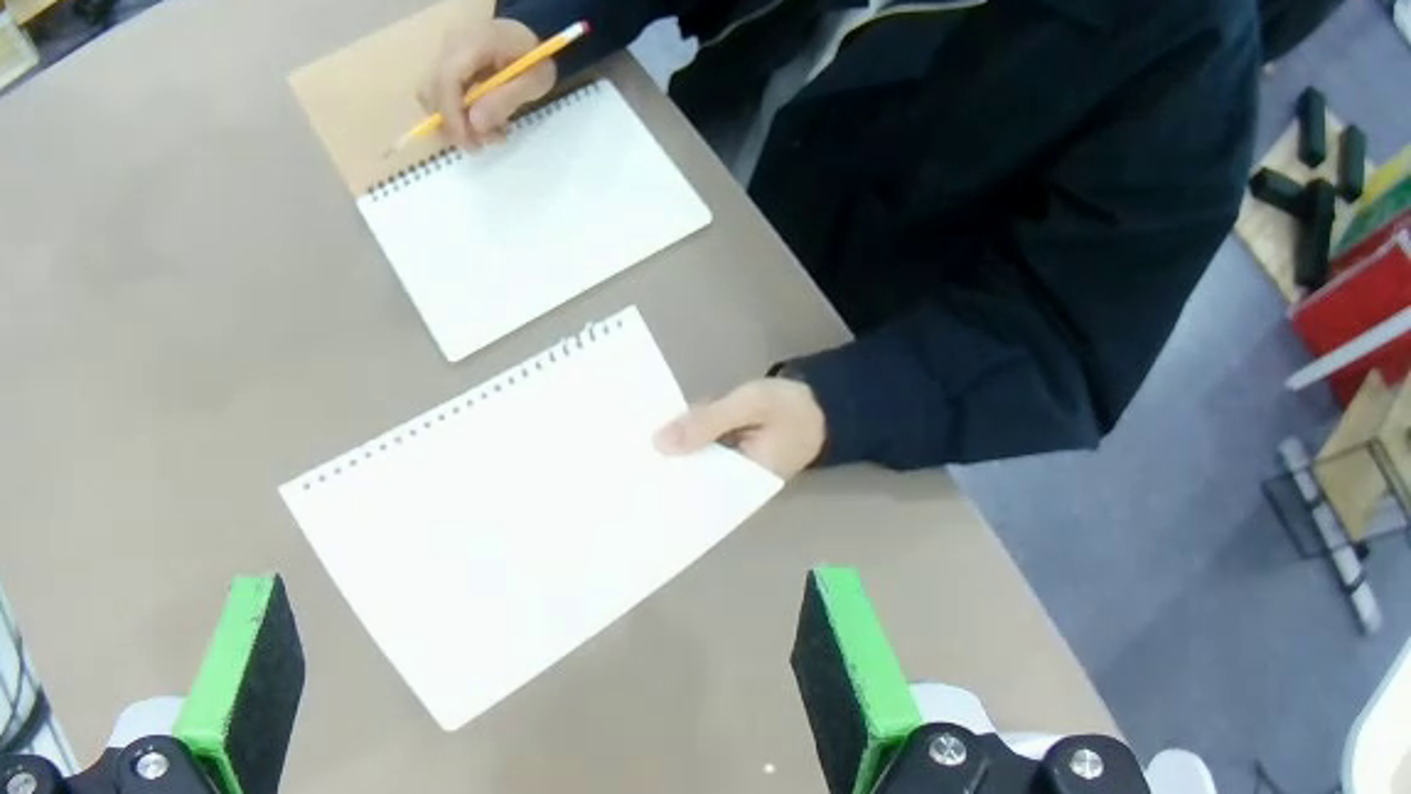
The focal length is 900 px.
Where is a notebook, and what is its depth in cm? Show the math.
Position in the image: (485, 534)
Edges: (357, 616), (682, 395)
Size in the image = sqrt((682 - 357)^2 + (616 - 395)^2) = 393 px
True size ≈ 24.7 cm
Distance from the camera = focal length * true size / size in the image = 900 * 24.7 / 393 = 56.6 cm
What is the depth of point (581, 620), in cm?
52.7
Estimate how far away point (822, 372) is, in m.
0.525
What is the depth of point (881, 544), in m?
0.555
